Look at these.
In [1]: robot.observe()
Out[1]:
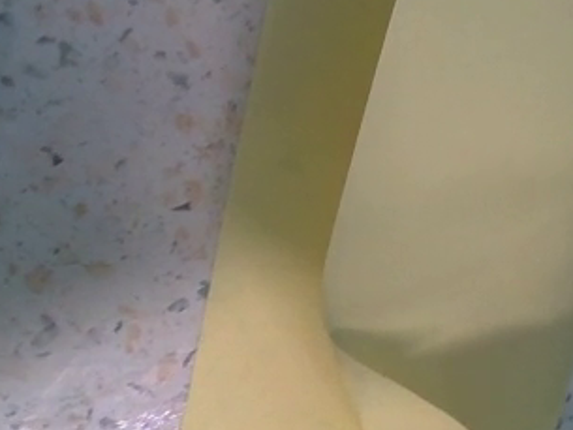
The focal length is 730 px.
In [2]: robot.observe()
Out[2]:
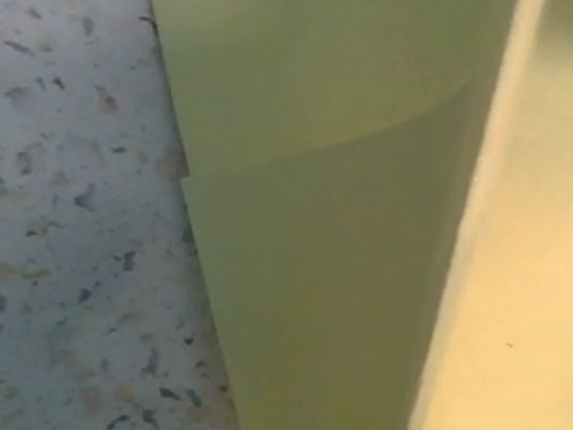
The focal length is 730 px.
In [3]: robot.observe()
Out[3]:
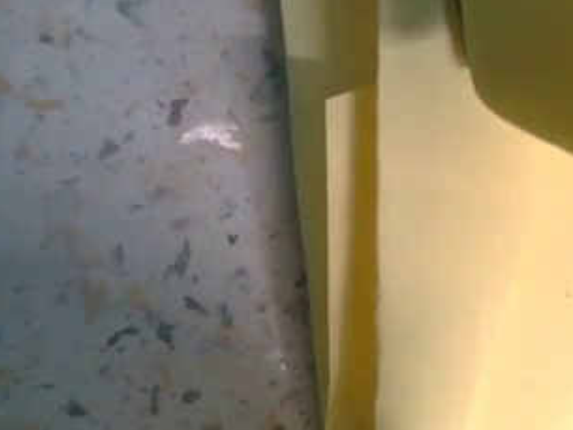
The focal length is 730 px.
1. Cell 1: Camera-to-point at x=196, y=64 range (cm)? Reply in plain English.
Approximately 12.3 cm.
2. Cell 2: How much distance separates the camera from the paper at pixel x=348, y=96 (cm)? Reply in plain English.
Close to 11.0 cm.
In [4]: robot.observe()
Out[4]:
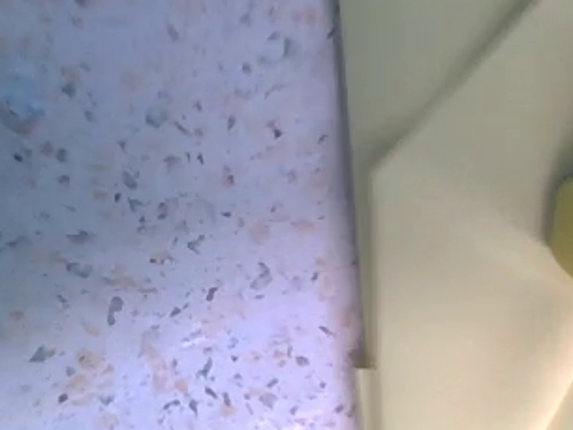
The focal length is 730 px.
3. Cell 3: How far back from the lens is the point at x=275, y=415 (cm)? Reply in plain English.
It's roughly 8.1 cm from the lens.
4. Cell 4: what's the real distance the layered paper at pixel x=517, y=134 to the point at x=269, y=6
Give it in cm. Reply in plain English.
approx 5.1 cm
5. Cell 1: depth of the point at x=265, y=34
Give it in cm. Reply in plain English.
Its depth is about 12.6 cm.
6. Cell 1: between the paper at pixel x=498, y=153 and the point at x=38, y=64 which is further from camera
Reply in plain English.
The paper at pixel x=498, y=153 is deeper.
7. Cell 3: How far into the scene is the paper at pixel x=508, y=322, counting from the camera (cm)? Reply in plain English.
I'd say 9.5 cm.
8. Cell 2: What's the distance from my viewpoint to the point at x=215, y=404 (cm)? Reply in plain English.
The camera is 10.4 cm from the point at x=215, y=404.
